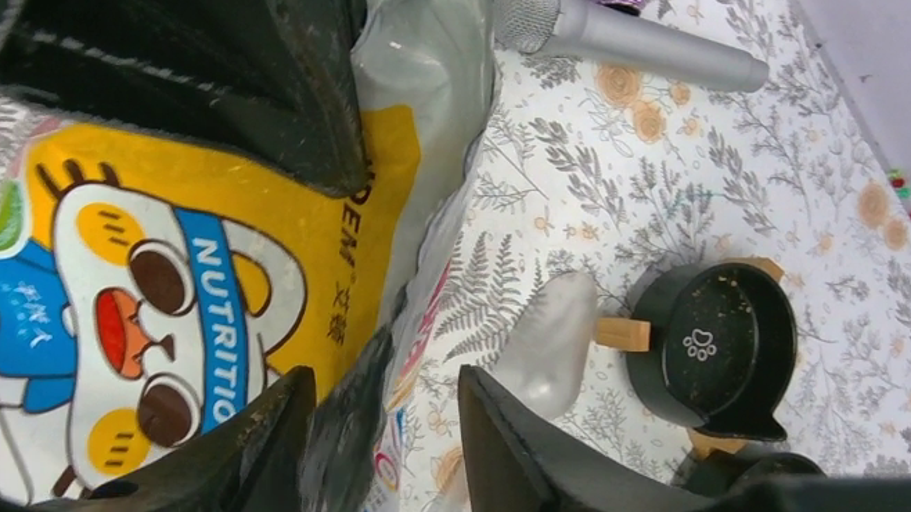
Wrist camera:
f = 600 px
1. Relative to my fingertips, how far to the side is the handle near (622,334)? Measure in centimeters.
16.5 centimeters to the right
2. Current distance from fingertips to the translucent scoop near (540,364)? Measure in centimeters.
29.7 centimeters
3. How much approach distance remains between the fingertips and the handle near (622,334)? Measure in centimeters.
17.1 centimeters
